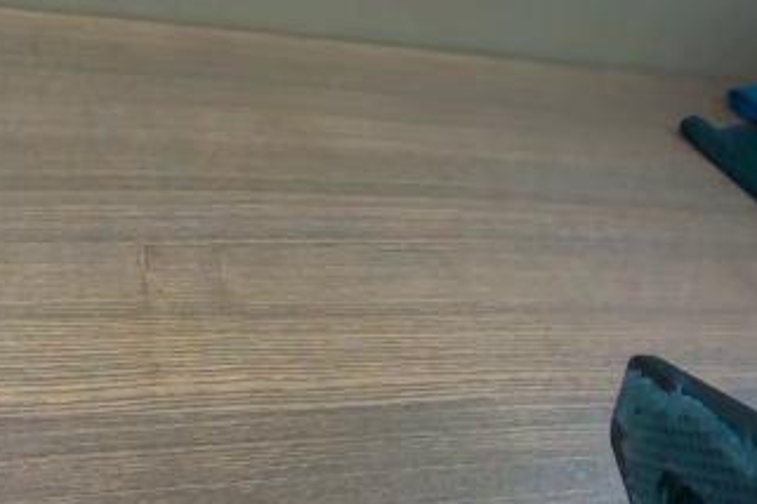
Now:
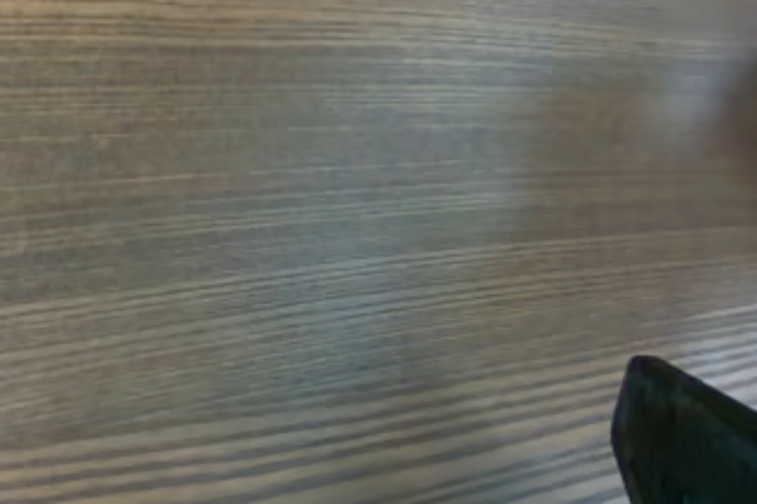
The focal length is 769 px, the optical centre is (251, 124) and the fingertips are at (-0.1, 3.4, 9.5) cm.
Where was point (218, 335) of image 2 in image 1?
out of view
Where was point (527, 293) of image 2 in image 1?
out of view
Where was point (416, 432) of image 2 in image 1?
out of view
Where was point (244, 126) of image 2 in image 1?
[367, 468]
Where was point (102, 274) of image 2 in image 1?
out of view
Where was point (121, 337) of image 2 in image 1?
out of view
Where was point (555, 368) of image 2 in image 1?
out of view
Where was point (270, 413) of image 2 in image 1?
out of view
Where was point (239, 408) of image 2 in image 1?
out of view
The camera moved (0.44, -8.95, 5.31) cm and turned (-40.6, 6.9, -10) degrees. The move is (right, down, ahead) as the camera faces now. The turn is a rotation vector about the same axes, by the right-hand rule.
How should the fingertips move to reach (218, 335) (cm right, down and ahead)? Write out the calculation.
Same point in image 1: out of view, so can't triangulate
Depth by eye: about 23.7 cm
Right of the camera = (x - centre x) * depth / focal length = (218 - 251) * 23.7 / 769 = -1.0 cm
Down from the camera = (y - centre y) * depth / focal length = (335 - 124) * 23.7 / 769 = 6.5 cm
Offset = (right, down, depth) - fingertips = (-1.0, 6.5, 23.7) - (-0.1, 3.4, 9.5) = (-0.9, 3.1, 14.2) cm
Between the fingers? no
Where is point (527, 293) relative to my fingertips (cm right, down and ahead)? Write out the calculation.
Same point in image 1: out of view, so can't triangulate
Depth by eye: about 28.9 cm
Right of the camera = (x - centre x) * depth / focal length = (527 - 251) * 28.9 / 769 = 10.4 cm
Down from the camera = (y - centre y) * depth / focal length = (293 - 124) * 28.9 / 769 = 6.4 cm
Offset = (right, down, depth) - fingertips = (10.4, 6.4, 28.9) - (-0.1, 3.4, 9.5) = (10.5, 3.0, 19.4) cm
Between the fingers? no
